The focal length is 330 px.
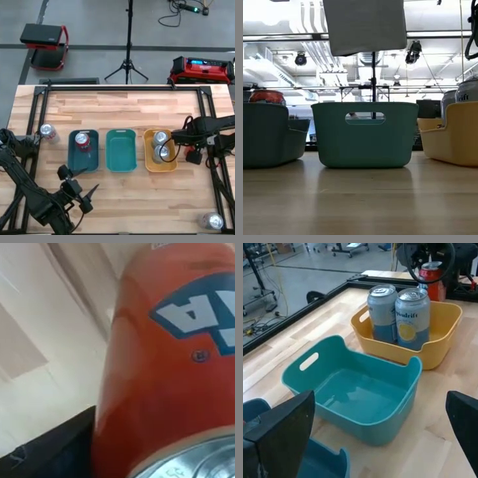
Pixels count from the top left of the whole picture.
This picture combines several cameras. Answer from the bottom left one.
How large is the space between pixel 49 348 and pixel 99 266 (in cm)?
5.5

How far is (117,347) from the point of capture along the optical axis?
0.302 ft

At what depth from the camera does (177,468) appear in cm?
6.2

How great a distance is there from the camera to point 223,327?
7.2cm

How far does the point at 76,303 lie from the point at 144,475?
124mm

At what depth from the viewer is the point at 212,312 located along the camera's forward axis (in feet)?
0.258

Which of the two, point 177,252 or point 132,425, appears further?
point 177,252

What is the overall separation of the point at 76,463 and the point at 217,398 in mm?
40

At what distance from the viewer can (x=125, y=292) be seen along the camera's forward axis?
0.413 ft

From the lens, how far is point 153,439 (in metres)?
0.062

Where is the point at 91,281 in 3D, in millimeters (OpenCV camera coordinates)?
(-11, -38, 166)

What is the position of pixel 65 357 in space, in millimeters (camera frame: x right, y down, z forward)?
(-28, -2, 193)

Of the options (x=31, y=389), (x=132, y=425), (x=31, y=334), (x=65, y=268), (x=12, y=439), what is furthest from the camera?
(x=12, y=439)

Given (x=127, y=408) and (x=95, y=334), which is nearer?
(x=127, y=408)

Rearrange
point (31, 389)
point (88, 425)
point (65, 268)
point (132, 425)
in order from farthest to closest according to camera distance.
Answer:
point (31, 389) > point (65, 268) > point (88, 425) > point (132, 425)

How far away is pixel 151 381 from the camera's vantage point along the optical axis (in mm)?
68

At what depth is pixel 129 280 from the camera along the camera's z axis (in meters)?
0.131

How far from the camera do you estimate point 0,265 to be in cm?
16.6

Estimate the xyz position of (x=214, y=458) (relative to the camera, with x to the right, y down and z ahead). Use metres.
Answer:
(0.019, 0.019, 0.061)
